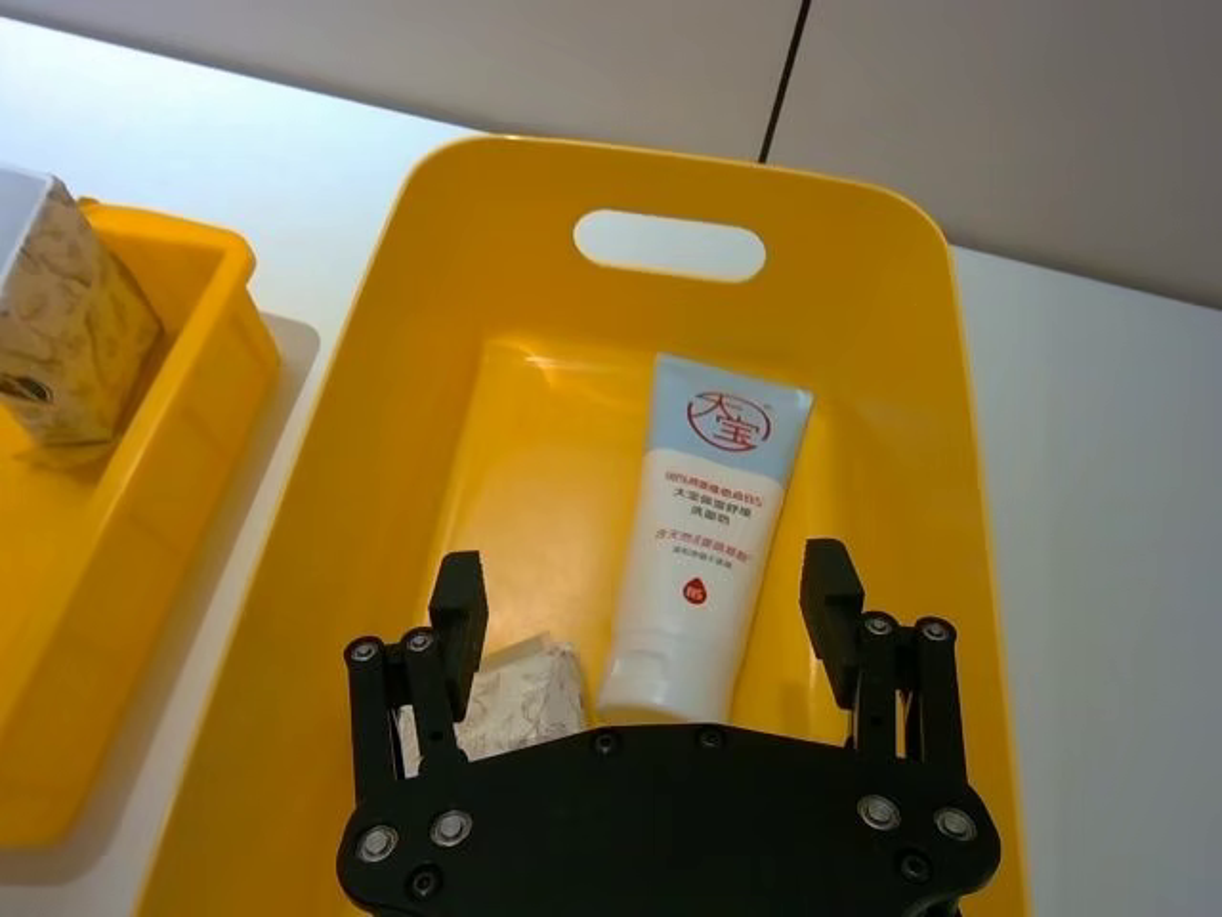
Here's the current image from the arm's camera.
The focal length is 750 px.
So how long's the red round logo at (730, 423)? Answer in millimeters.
39 mm.
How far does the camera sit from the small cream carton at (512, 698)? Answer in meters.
0.29 m.
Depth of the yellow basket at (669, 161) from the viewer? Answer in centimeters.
27 cm.
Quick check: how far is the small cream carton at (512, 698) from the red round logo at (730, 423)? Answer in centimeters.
15 cm.
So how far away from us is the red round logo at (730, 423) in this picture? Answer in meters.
0.35 m.
